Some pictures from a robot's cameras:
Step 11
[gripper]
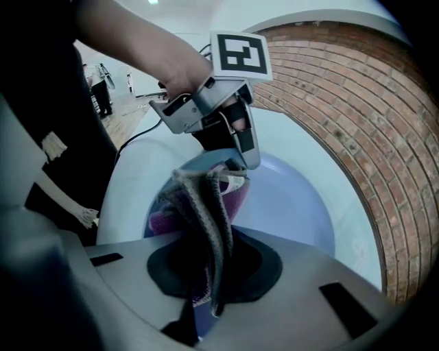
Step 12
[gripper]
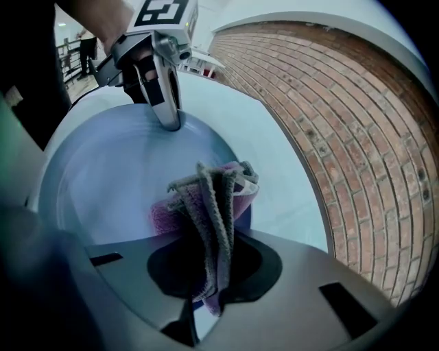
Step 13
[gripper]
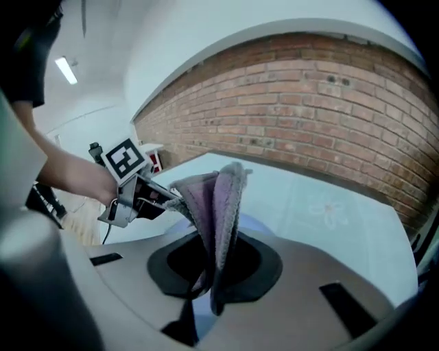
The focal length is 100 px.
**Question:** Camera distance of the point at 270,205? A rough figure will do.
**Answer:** 28 cm.

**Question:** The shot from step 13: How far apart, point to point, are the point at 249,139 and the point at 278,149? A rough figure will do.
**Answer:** 18 cm.

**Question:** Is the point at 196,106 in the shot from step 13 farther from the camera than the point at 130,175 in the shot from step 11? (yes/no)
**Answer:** Yes.

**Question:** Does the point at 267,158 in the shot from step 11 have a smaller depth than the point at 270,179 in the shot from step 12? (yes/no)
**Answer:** Yes.

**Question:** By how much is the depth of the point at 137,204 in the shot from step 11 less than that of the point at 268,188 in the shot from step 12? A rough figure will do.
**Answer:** 8 cm.

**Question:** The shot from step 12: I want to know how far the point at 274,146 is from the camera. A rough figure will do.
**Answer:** 29 cm.

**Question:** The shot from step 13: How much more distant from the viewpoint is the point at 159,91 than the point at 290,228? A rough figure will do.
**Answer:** 73 cm.

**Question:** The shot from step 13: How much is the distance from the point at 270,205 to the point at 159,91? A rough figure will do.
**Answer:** 152 cm.

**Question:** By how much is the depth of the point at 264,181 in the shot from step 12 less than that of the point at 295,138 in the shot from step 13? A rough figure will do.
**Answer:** 24 cm.

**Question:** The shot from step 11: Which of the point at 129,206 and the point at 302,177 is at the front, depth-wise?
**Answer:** The point at 129,206.

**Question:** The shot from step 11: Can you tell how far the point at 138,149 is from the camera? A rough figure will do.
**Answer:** 18 cm.

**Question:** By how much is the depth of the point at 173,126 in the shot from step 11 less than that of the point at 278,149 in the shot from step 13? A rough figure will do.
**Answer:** 40 cm.

